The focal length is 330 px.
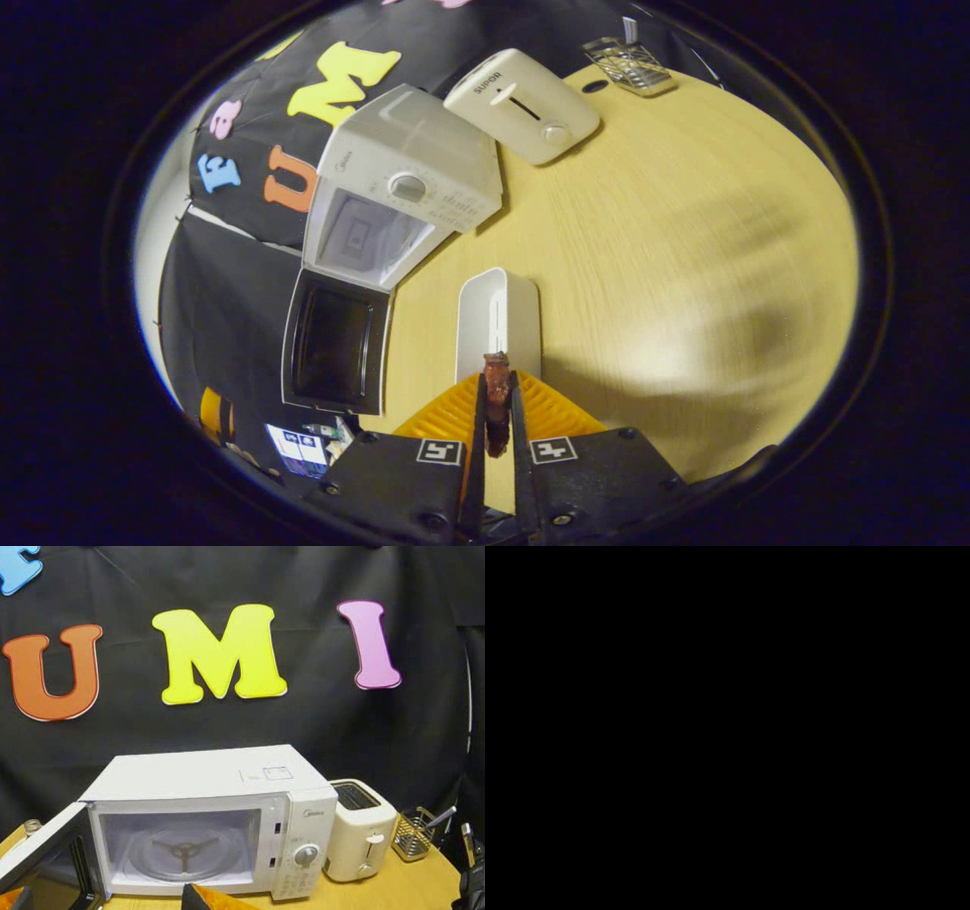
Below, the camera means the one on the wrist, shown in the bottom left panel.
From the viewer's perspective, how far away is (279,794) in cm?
46.4

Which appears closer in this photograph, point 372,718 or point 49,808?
point 49,808

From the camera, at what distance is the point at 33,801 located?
0.766 meters

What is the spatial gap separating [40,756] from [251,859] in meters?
0.649

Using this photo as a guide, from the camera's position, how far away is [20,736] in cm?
73.6

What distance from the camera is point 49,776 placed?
0.767 meters

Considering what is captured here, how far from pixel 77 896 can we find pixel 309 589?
39.90 inches

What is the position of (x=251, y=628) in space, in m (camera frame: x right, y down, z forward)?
(0.043, -0.308, 0.864)

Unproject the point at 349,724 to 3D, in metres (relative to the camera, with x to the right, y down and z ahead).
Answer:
(0.320, -0.018, 0.919)

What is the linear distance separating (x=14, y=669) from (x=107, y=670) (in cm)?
27.3

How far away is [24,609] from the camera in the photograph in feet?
2.329

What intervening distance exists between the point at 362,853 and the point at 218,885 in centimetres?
27.2

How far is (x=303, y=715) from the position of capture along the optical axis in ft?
2.952

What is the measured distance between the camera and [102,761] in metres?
0.804

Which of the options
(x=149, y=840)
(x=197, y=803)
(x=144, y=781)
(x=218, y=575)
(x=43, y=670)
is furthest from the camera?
(x=218, y=575)

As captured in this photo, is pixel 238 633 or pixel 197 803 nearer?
pixel 197 803

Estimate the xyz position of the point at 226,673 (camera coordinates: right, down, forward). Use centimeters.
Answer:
(-3.8, -16.4, 86.3)

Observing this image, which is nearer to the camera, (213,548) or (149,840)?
(149,840)

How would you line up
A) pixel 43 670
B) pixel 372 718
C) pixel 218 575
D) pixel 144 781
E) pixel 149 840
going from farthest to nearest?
pixel 372 718 > pixel 218 575 > pixel 43 670 > pixel 149 840 > pixel 144 781

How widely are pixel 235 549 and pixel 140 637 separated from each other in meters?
0.424

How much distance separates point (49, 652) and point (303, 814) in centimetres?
77.4

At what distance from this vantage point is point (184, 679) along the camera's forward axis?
2.765 feet

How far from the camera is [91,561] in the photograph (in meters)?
0.745
